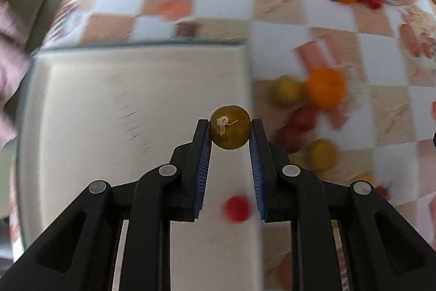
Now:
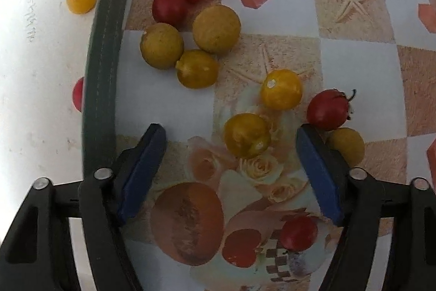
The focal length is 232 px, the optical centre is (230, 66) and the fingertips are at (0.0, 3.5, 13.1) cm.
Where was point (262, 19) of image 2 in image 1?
[343, 140]
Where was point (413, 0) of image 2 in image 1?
[429, 100]
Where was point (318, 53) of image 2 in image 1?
[373, 157]
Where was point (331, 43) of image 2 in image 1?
[380, 149]
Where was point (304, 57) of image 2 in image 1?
[366, 162]
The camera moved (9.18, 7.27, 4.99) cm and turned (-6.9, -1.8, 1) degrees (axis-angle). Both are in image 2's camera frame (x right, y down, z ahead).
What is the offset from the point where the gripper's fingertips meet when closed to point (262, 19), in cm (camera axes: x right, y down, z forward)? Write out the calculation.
Match in image 1: (343, 140)
Lens distortion: too large to triangulate
Depth ~ 14.4 cm
Right of the camera = (x - centre x) * depth / focal length = (262 - 230) * 14.4 / 232 = 2.0 cm
Down from the camera = (y - centre y) * depth / focal length = (19 - 66) * 14.4 / 232 = -2.9 cm
Offset = (right, down, depth) - fingertips = (2.0, -2.9, 14.4) - (0.0, 3.5, 13.1) = (2.0, -6.4, 1.3) cm
If I closed now, would that point be between the fingertips? no
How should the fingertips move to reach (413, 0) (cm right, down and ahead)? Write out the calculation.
Match in image 1: (429, 100)
Lens distortion: too large to triangulate
Depth ~ 15.2 cm
Right of the camera ~ 16.2 cm
Down from the camera ~ -5.8 cm
Offset = (right, down, depth) - fingertips = (16.2, -5.8, 15.2) - (0.0, 3.5, 13.1) = (16.2, -9.3, 2.1) cm
If I closed now, would that point be between the fingertips? no
